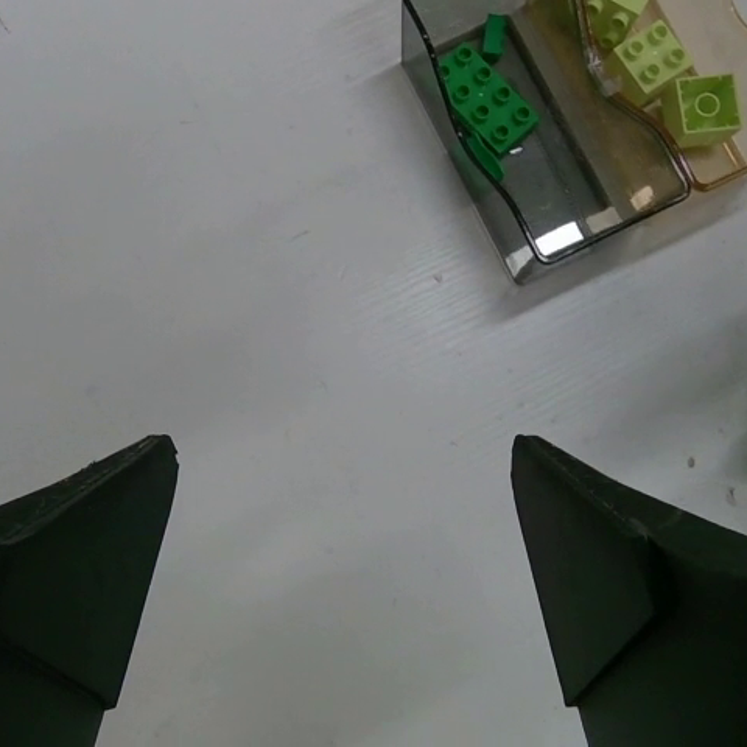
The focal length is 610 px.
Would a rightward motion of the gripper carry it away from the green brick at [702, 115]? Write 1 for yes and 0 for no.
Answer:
0
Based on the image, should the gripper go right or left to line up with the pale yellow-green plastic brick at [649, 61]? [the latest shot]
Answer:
right
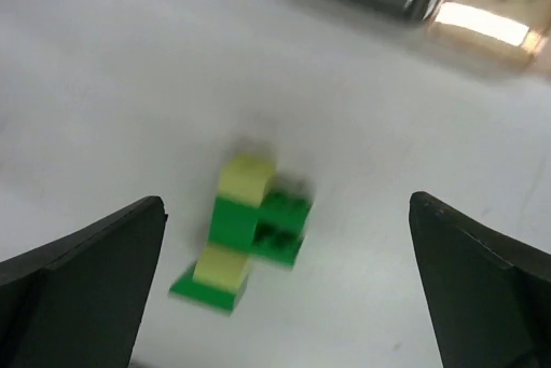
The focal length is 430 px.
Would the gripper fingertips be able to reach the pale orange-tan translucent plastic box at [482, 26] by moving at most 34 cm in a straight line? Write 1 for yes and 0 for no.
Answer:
1
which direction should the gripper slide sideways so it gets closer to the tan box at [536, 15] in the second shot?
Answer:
right
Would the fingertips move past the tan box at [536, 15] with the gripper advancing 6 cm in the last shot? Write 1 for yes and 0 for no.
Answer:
0
